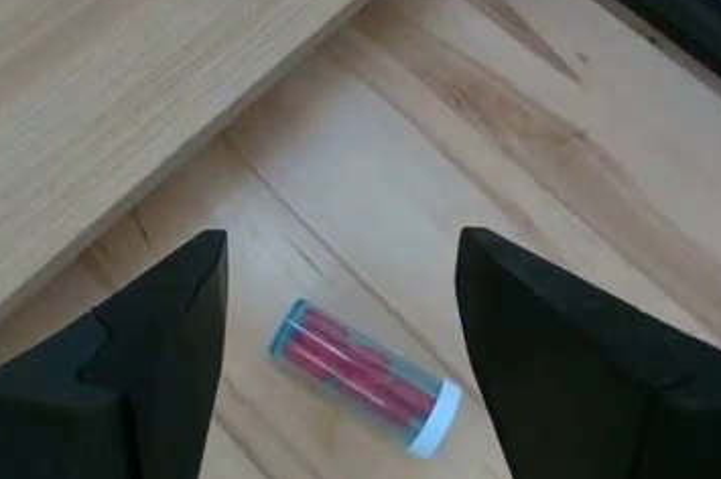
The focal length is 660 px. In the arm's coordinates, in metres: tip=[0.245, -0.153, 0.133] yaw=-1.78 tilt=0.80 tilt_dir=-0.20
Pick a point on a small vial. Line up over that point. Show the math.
Small vial: pixel (392, 392)
Going straight down, the gripper lands at: (321, 359)
Offset right in the picture: about 0.023 m
Offset up in the picture: about -0.011 m
Picture right, in the arm's axes = (cos(yaw), sin(yaw)) = (cos(-1.78), sin(-1.78)) = (-0.208, -0.978)
Picture up, in the arm's axes = (-sin(yaw), cos(yaw)) = (0.978, -0.208)
Move = offset right * picture right + offset up * picture up = 0.023 * (-0.208, -0.978) + (-0.011) * (0.978, -0.208) = (-0.016, -0.020) m
Goal = tip + move = (0.245, -0.153) + (-0.016, -0.020) = (0.229, -0.173) m
Length of the move = sqrt((-0.016)^2 + (-0.020)^2) = 0.026 m
Lined up already (within 0.02 m)? 0.026 >= 0.02, so no
